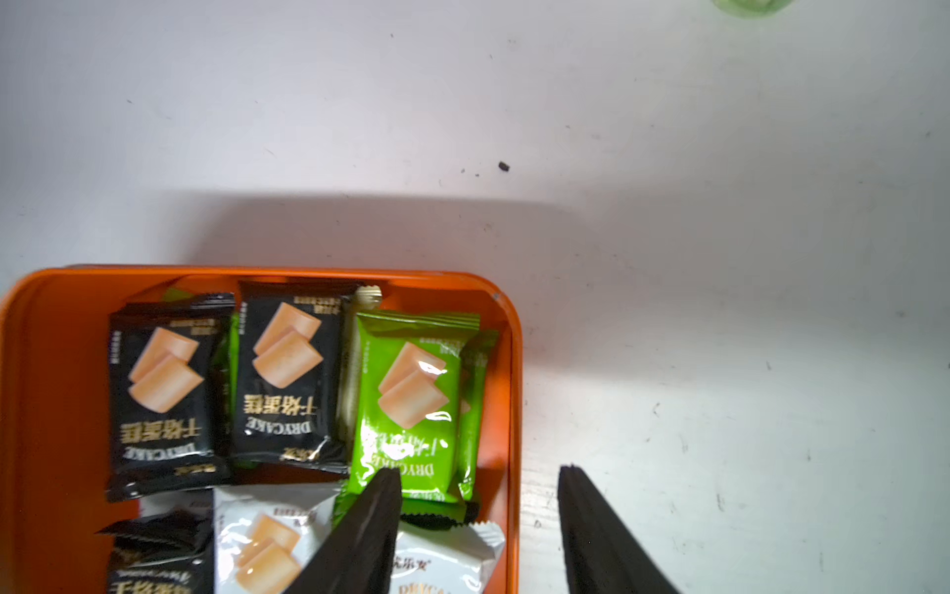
Q1. If someone who confuses left with right were asked to point at the object on the right here, which would they point at, the green packet at (480, 347) or the black packet at (166, 444)?
A. the green packet
B. the black packet
A1. B

Q2. If you stood where the camera is, facing the same way, which way, left or right, would you turn your head to look straight at the white packet at (272, 520)?
A. left
B. right
A2. A

Q3. Which side of the black packet at (166, 444) needs a block so the green packet at (480, 347) can't slide sideways into it, left or right, from the camera's view?
A. right
B. left
A3. A

